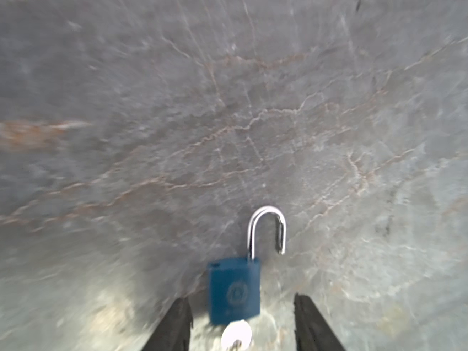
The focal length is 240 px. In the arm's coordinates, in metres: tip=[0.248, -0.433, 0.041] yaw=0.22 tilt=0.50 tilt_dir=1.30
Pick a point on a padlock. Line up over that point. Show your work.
Padlock: pixel (234, 273)
Where the gripper would land: (227, 296)
Offset right in the picture ≈ 0.003 m
Offset up in the picture ≈ 0.010 m
Picture right, in the arm's axes = (cos(yaw), sin(yaw)) = (cos(0.22), sin(0.22)) = (0.976, 0.218)
Picture up, in the arm's axes = (-sin(yaw), cos(yaw)) = (-0.218, 0.976)
Move = offset right * picture right + offset up * picture up = 0.003 * (0.976, 0.218) + 0.010 * (-0.218, 0.976) = (0.001, 0.010) m
Goal = tip + move = (0.248, -0.433) + (0.001, 0.010) = (0.249, -0.423) m
Distance to move = sqrt(0.001^2 + 0.010^2) = 0.010 m
Already lined up (within 0.02 m)? 0.010 < 0.02, so yes
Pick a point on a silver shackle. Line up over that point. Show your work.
Silver shackle: pixel (267, 209)
Where the gripper would land: (227, 296)
Offset right in the picture ≈ 0.022 m
Offset up in the picture ≈ 0.034 m
Picture right, in the arm's axes = (cos(yaw), sin(yaw)) = (cos(0.22), sin(0.22)) = (0.976, 0.218)
Picture up, in the arm's axes = (-sin(yaw), cos(yaw)) = (-0.218, 0.976)
Move = offset right * picture right + offset up * picture up = 0.022 * (0.976, 0.218) + 0.034 * (-0.218, 0.976) = (0.014, 0.038) m
Goal = tip + move = (0.248, -0.433) + (0.014, 0.038) = (0.262, -0.395) m
Distance to move = sqrt(0.014^2 + 0.038^2) = 0.040 m
Already lined up (within 0.02 m)? 0.040 >= 0.02, so no
